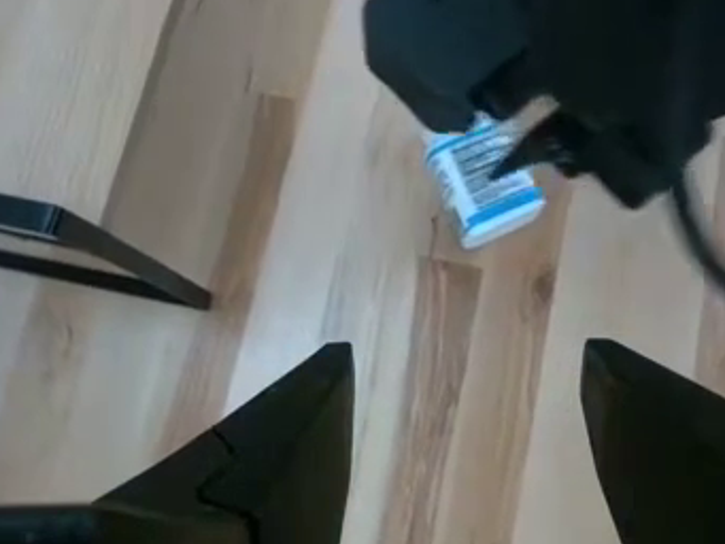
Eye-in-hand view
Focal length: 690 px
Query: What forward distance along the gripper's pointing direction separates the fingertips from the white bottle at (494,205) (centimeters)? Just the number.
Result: 27.3
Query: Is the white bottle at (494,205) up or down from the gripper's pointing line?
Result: down
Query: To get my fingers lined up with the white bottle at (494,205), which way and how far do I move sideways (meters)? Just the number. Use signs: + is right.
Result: 0.039
